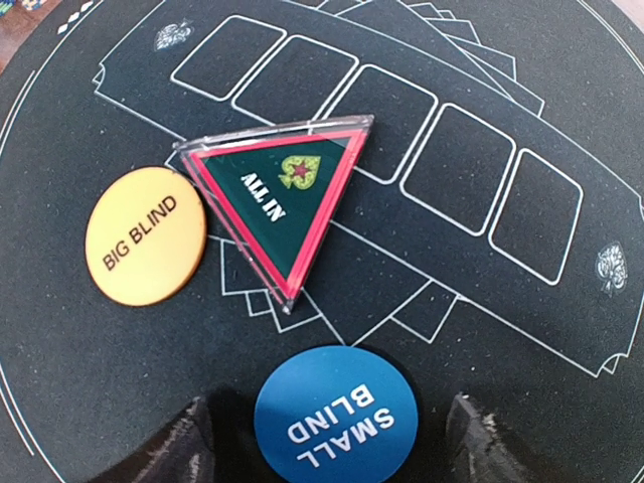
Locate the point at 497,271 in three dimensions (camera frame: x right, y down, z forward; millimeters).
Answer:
(57, 11, 105)

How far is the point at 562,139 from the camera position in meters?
0.118

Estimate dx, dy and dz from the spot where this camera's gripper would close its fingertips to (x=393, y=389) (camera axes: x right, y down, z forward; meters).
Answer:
(0.018, -0.010, 0.001)

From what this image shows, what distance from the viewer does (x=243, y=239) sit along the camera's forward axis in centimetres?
10.4

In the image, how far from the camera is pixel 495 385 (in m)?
0.096

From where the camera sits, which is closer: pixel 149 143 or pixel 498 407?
pixel 498 407

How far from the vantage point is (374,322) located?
0.102m

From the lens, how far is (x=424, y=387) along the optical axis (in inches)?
3.79

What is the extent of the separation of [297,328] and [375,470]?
0.051m

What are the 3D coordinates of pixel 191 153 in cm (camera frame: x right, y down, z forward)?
(-4.9, -3.1, 11.4)

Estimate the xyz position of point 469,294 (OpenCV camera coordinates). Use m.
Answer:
(0.046, 0.018, 0.103)

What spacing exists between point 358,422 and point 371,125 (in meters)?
0.098

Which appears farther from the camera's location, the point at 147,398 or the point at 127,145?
the point at 127,145

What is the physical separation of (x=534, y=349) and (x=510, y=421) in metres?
0.026

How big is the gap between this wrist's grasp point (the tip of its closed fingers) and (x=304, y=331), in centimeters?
2.9

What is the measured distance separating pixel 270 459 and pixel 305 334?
4.1 centimetres

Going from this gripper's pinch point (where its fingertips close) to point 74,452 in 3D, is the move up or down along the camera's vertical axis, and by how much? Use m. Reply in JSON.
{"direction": "down", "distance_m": 0.027}

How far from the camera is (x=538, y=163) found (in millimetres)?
115

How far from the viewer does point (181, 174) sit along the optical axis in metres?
0.114

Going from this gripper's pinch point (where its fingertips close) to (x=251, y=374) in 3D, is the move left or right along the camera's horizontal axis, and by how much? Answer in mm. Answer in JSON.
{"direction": "left", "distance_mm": 25}

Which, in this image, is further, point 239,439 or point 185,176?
point 185,176

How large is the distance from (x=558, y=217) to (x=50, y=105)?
0.782ft

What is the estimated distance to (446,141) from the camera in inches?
4.59

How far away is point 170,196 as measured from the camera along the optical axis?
108mm

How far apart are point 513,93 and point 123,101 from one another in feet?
0.559
